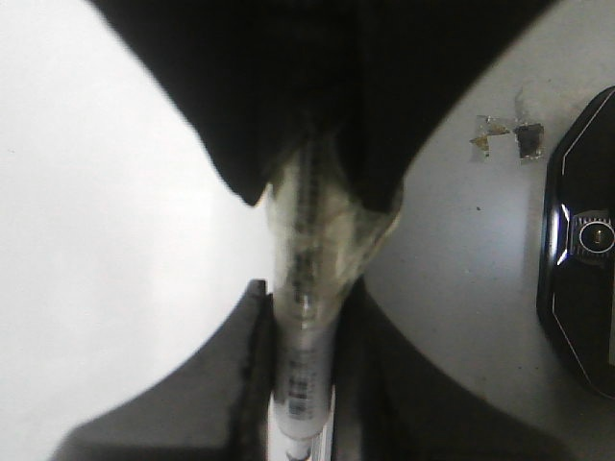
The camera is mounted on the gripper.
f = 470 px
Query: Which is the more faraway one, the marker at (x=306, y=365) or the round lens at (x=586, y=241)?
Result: The round lens is the farther one.
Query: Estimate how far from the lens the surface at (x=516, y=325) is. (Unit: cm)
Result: Somewhere near 94.6 cm.
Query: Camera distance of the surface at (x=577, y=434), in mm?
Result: 896 mm or so.
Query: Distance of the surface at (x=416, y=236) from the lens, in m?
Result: Estimated at 1.032 m.
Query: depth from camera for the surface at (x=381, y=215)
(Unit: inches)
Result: It's about 3.5 in away.
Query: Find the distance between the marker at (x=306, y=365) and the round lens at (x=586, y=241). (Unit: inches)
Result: Roughly 32.7 in.
